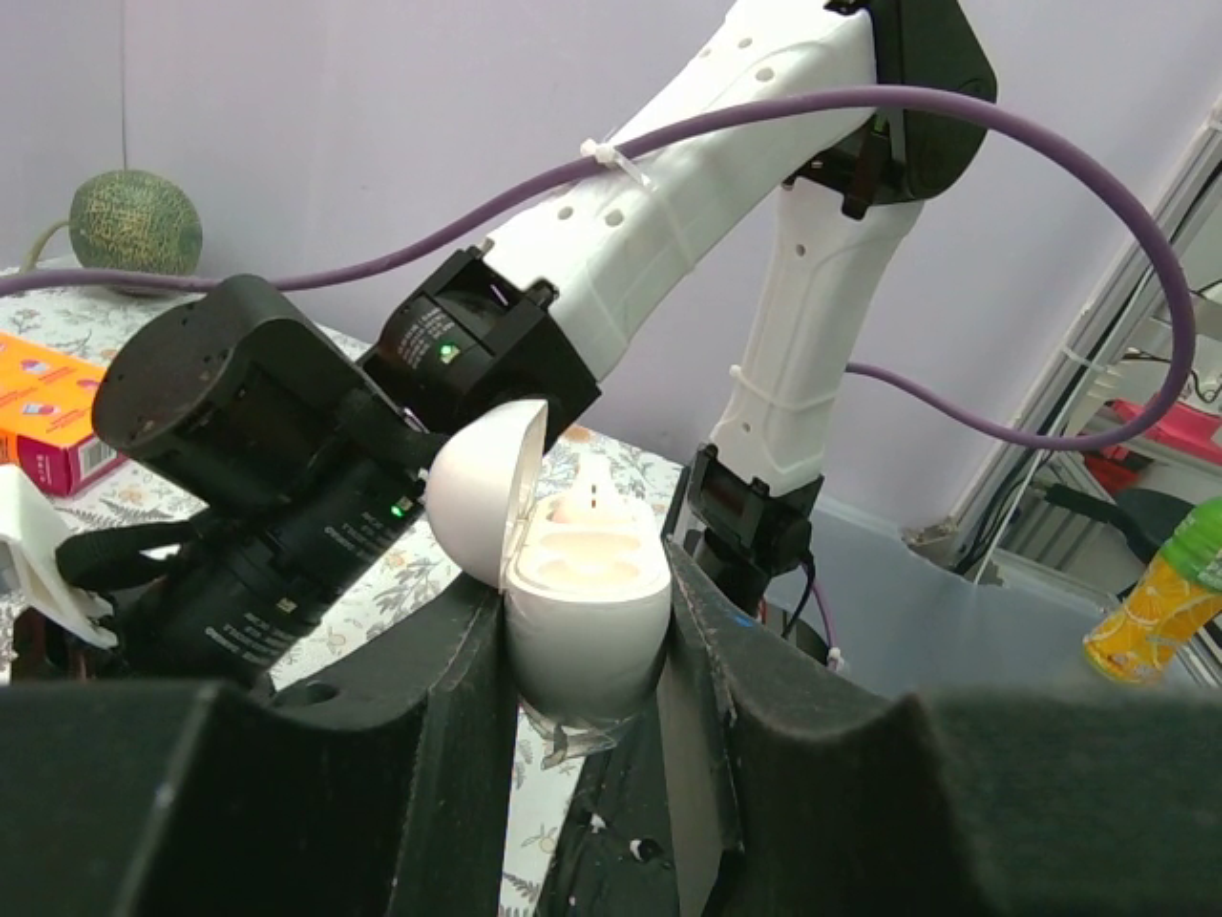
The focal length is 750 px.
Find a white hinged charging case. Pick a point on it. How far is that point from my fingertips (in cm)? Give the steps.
Where the fingertips would meet: pixel (589, 556), depth ≈ 14.9 cm
White hinged charging case: pixel (583, 583), depth ≈ 10.7 cm
Ahead = object depth - fingertip depth = 10.7 - 14.9 = -4.2 cm
Right of the fingertips ≈ 0.0 cm
Down from the fingertips ≈ -0.1 cm
Straight-line distance = √(ahead² + right² + down²) = √((-4.2)² + 0.0² + (-0.1)²) = 4.2 cm
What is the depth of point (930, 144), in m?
0.35
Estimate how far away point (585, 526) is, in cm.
12.2
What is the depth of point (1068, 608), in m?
0.79
